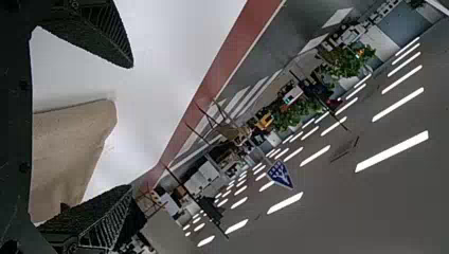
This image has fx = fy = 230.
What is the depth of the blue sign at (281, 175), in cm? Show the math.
True size: about 46.1 cm
Edges: (272, 166), (293, 187)
Size in the image = sqrt((293 - 272)^2 + (187 - 166)^2) = 30 px
Distance from the camera = focal length * true size / size in the image = 230 * 46.1 / 30 = 353.4 cm
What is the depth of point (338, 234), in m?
3.278
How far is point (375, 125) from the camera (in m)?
5.251
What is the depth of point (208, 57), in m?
0.620
